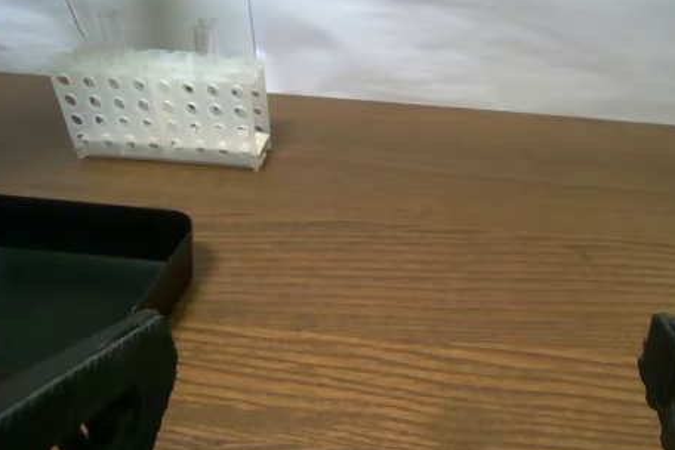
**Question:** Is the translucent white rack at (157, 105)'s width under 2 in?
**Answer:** No.

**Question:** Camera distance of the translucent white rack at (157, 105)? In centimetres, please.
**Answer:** Approximately 44.2 cm.

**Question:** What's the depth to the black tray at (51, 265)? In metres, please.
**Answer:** Approximately 0.340 m.

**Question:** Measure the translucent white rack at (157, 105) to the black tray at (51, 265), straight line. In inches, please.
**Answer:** Approximately 6.6 in.

